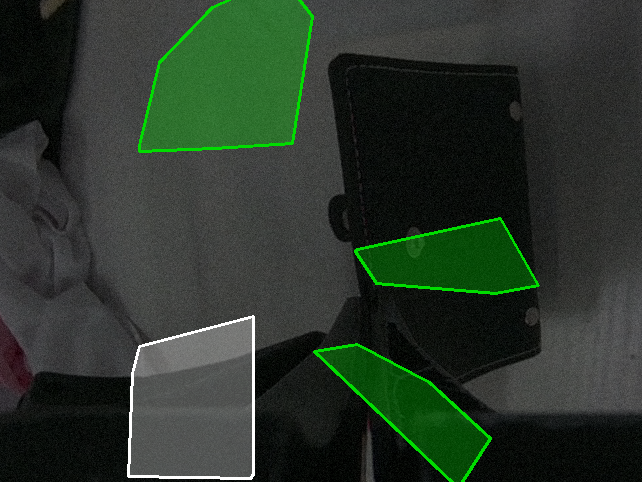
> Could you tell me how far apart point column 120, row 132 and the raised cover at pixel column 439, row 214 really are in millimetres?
377
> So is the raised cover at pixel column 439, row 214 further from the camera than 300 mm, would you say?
no
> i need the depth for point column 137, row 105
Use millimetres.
450
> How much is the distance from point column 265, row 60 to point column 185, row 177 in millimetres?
124
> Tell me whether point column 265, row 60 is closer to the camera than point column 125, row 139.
yes
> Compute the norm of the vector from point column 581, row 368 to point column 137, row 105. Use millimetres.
368
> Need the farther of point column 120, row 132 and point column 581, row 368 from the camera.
point column 120, row 132
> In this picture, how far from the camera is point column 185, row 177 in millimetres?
418
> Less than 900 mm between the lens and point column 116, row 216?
yes
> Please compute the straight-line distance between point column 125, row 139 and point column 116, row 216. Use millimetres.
76
